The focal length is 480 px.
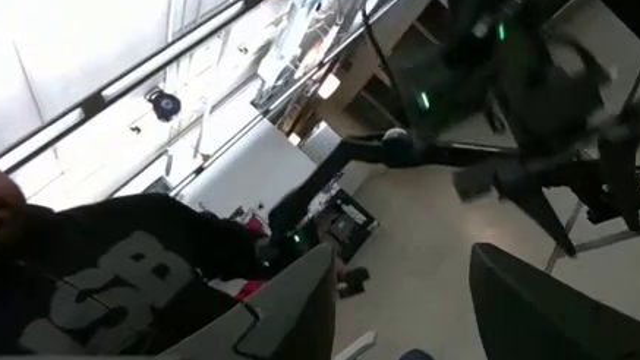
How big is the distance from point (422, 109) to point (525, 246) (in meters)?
2.754

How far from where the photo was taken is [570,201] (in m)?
2.880

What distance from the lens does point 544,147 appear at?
37.5 centimetres

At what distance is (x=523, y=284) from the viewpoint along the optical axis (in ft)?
0.256

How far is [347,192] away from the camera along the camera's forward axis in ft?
22.102

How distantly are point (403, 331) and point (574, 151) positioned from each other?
3.203 meters

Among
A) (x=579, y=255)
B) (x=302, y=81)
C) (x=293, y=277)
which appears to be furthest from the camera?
(x=302, y=81)

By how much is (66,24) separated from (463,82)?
329.2cm

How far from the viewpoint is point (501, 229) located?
10.950 ft

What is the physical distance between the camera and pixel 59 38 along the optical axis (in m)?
3.128

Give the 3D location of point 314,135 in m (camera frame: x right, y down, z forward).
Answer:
(-0.059, -0.563, 5.991)

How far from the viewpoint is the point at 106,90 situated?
8.639 feet

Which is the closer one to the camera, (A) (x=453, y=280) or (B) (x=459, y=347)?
(B) (x=459, y=347)

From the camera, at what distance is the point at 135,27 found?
357.7cm

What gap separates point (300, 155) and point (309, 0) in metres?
1.832

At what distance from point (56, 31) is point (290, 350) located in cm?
355.0

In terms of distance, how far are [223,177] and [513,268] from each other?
5665mm

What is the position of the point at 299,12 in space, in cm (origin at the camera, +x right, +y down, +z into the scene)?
(-21.0, -181.3, 513.3)

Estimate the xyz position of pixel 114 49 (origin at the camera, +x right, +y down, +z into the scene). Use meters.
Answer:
(-1.507, -0.971, 3.607)

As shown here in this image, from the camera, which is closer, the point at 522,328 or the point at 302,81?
the point at 522,328

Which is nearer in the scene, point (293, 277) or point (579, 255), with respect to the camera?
point (293, 277)

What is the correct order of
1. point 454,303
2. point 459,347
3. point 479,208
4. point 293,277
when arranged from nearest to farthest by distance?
point 293,277, point 459,347, point 454,303, point 479,208

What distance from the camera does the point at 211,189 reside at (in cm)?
558.1
